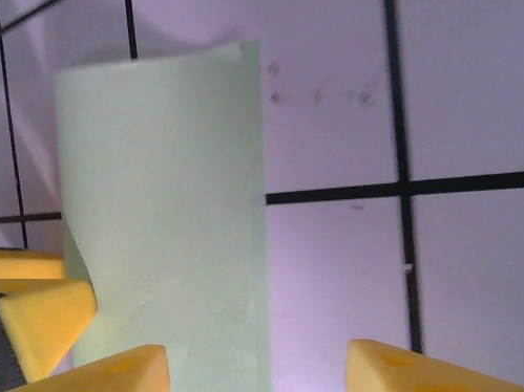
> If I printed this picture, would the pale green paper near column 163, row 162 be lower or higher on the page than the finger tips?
higher
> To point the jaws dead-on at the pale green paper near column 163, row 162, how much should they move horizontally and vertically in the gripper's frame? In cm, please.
3.4 centimeters left; 1.7 centimeters up
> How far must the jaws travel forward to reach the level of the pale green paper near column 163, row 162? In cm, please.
8.6 centimeters
